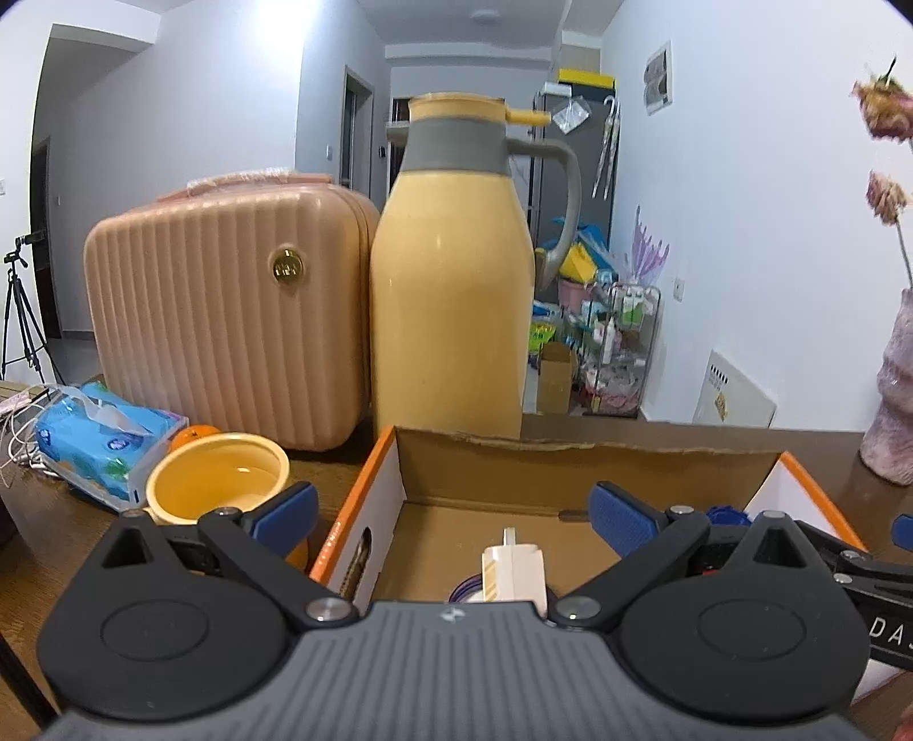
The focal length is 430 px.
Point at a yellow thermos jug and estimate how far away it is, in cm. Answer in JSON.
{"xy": [453, 301], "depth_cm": 30.9}
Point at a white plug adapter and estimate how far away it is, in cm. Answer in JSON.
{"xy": [513, 573], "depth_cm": 20.5}
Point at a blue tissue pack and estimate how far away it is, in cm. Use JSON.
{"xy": [103, 439], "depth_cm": 25.6}
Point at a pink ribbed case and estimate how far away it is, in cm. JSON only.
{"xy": [229, 314], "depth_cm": 31.3}
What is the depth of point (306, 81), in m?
2.06
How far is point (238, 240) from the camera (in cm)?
28.9
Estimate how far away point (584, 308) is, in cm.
226.0
